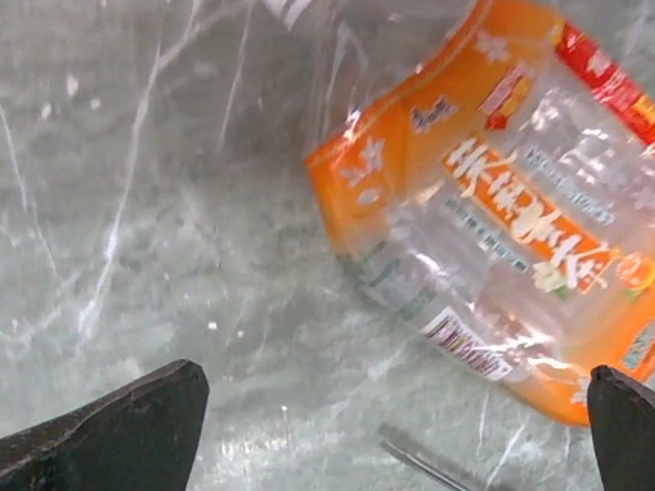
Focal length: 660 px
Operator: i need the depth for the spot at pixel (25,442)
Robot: 4.0 inches.
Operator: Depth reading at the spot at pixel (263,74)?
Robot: 10.6 inches.
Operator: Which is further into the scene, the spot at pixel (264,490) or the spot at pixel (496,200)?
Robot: The spot at pixel (264,490).
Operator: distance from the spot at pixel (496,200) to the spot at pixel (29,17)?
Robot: 7.1 inches.
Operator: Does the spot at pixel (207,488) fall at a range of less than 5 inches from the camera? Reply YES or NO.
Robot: NO.
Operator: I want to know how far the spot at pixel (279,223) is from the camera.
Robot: 10.7 inches.
